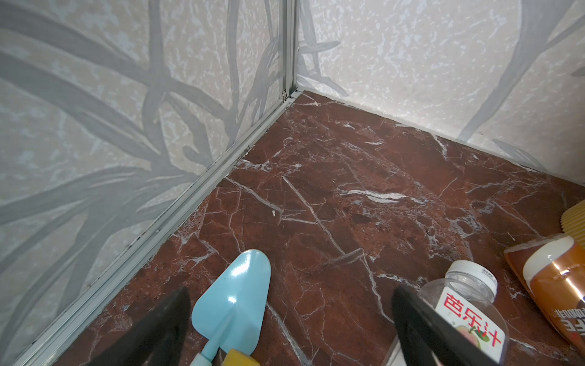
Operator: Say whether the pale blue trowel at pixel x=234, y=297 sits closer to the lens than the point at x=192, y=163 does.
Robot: Yes.
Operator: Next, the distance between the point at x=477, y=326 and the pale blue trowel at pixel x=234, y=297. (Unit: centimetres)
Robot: Looks like 23 centimetres.
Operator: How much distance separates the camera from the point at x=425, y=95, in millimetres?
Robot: Around 396 millimetres.
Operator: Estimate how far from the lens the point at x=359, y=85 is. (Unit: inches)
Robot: It's about 18 inches away.
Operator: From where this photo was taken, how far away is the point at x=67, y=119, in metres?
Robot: Around 0.20 metres.
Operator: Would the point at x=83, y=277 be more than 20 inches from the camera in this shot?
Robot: No.
